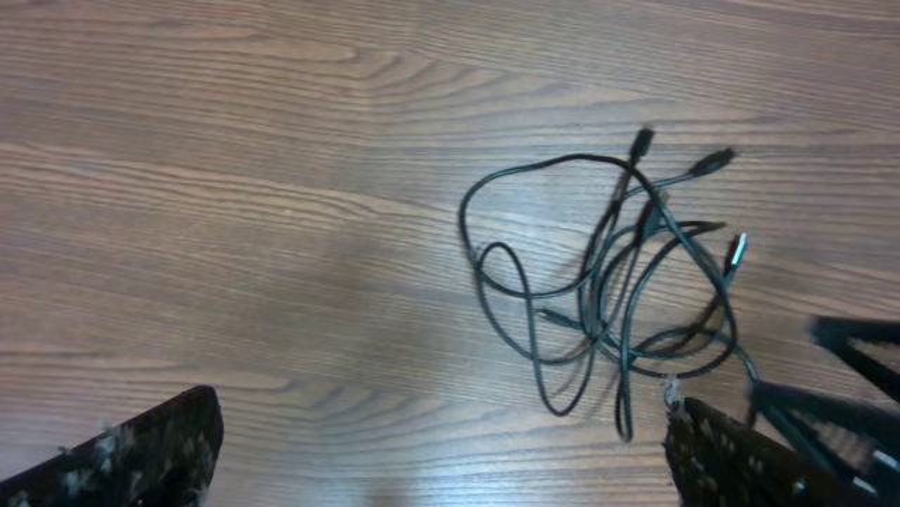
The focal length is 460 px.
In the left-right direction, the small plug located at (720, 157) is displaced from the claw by 23.5 cm right.
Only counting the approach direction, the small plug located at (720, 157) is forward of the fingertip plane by 32.3 cm.
